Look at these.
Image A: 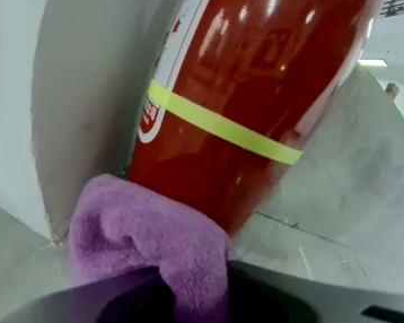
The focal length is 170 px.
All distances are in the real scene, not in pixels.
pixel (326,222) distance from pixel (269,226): 0.134 m
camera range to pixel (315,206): 0.273 m
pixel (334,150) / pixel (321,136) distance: 0.037 m
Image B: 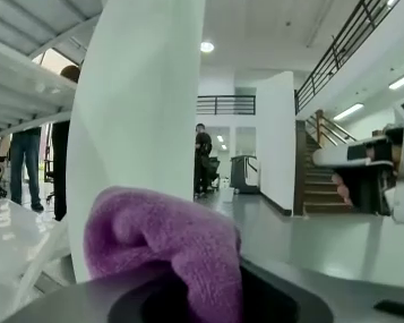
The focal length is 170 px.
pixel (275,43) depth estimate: 5.191 m
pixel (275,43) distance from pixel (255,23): 1.279 m
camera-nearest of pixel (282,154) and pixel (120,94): pixel (120,94)
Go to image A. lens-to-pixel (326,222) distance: 0.287 m
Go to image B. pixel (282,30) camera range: 4.480 m
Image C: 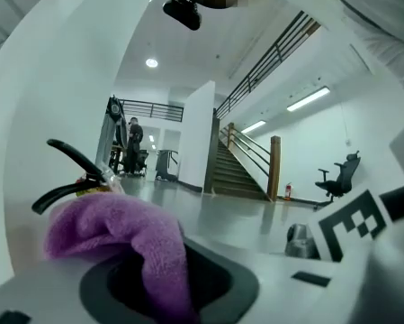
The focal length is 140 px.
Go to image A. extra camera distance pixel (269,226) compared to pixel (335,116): 0.070 m
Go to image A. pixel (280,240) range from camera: 0.267 m
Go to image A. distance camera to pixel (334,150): 0.230 m
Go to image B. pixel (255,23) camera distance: 4.390 m
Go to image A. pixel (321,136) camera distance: 0.225 m
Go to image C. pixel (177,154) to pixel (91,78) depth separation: 4.091 m
